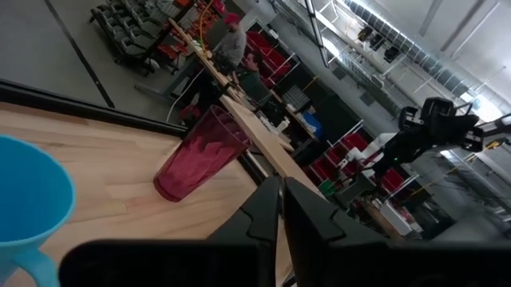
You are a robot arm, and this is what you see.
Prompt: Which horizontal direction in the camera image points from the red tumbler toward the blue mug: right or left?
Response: Left

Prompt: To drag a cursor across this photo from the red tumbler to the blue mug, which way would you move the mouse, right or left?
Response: Left

